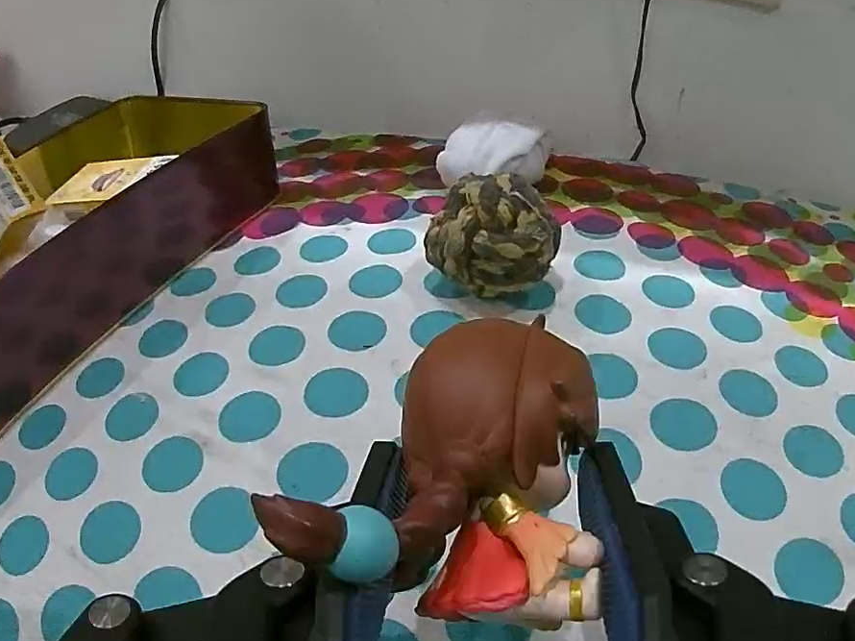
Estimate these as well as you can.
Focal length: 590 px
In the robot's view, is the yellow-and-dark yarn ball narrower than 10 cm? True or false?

true

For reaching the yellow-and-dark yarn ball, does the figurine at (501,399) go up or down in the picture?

up

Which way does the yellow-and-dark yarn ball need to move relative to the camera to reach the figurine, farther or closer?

closer

